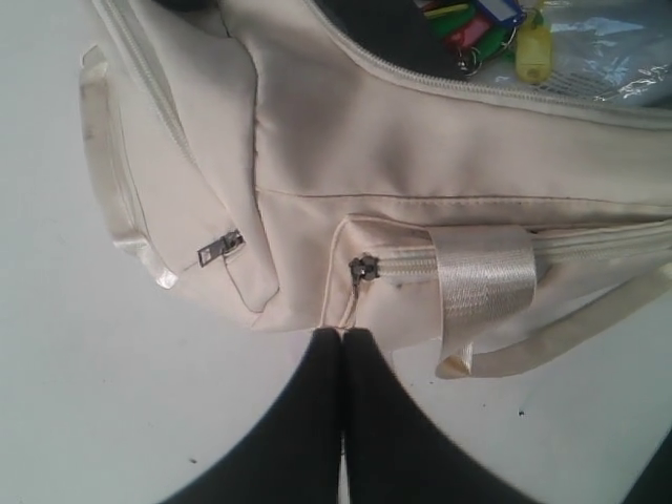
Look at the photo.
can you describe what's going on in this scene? a beige fabric bag with zips and shiny straps lies on a pale surface. its main opening shows some colourful plastic tags with metal rings and some clear plastic. a dark pointed gripper reaches in from the bottom of the view.
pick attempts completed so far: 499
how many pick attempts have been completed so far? 499 pick attempts
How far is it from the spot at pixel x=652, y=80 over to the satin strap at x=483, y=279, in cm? 19.7
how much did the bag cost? i can't tell the price from a photo.
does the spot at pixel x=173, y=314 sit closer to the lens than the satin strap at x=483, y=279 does no
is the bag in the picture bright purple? no, it's beige
